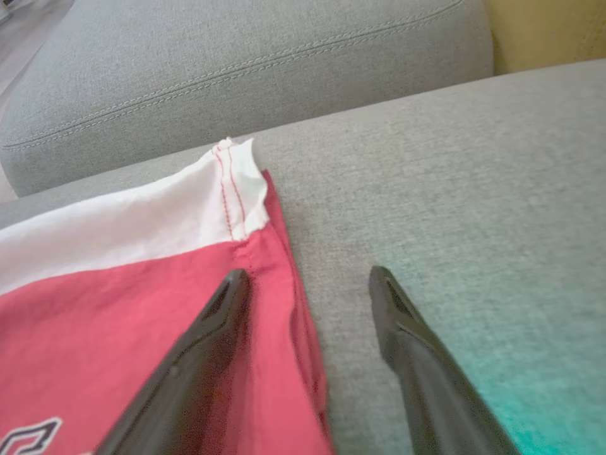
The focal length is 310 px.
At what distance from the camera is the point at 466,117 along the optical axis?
0.148 meters

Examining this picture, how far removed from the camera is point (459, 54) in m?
0.308

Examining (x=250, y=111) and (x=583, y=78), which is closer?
(x=583, y=78)

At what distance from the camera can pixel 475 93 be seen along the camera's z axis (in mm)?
164

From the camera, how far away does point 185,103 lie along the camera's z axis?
0.301 meters

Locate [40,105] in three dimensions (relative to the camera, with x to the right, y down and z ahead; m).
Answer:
(-0.265, -0.123, 0.316)

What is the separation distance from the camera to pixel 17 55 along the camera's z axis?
1653 mm

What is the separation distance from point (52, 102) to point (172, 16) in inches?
5.80

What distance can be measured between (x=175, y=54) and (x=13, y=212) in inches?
7.56

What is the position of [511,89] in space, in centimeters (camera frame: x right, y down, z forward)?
(10.6, -7.0, 16.1)

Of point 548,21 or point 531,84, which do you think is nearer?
point 531,84

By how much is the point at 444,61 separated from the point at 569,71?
0.167 metres

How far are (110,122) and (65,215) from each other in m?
0.199

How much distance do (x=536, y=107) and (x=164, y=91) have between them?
0.290 metres

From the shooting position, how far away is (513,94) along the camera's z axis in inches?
6.20

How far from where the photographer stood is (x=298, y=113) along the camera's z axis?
12.42 inches

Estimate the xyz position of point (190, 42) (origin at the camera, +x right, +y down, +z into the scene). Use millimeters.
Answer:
(-105, -172, 302)

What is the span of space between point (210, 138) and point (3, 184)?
40.30 inches

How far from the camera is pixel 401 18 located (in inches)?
11.43

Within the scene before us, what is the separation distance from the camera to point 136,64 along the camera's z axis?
0.998 feet
